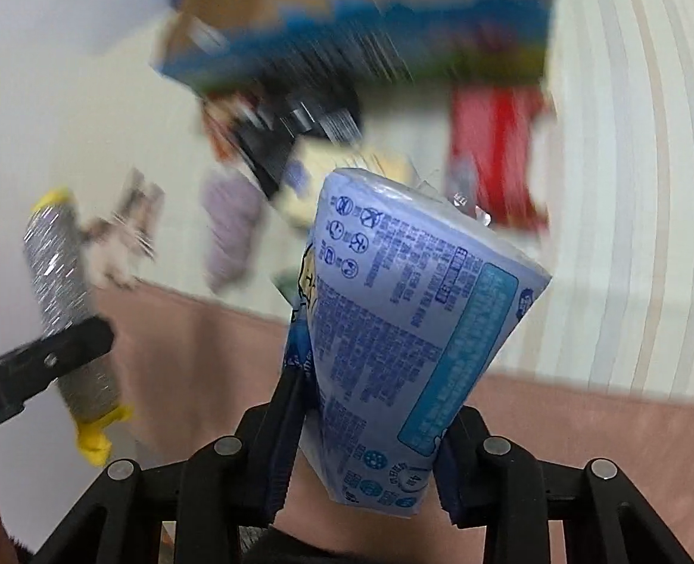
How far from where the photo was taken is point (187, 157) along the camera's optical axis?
0.399m

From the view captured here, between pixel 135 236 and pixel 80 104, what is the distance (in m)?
0.481

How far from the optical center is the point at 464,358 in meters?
0.079

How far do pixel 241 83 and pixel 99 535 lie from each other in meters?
0.378

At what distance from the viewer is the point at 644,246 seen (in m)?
0.203

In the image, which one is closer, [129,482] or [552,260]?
[129,482]

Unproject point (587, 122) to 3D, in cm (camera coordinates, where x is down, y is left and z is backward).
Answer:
(-12.4, -18.4, -22.0)

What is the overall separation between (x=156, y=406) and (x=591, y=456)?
0.492m

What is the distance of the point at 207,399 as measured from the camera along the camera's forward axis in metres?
0.377

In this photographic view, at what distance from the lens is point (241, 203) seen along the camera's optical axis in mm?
355

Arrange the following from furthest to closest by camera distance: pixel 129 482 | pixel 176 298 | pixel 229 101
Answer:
pixel 176 298, pixel 229 101, pixel 129 482

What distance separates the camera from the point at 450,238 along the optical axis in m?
0.077

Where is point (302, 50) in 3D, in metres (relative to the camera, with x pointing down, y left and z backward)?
(-0.190, 0.038, -0.259)

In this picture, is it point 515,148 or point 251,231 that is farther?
point 251,231

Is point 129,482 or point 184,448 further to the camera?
point 184,448

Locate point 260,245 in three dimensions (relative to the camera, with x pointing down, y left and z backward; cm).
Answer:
(-3.5, 8.2, -34.3)

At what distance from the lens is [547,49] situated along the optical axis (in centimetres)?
19.6

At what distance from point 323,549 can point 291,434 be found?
0.331 m

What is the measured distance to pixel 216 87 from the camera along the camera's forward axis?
0.336m

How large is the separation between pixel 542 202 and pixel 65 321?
1.135 ft

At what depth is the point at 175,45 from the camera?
0.301 meters

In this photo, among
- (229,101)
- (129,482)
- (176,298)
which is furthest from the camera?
(176,298)

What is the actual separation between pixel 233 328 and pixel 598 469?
1.123 ft
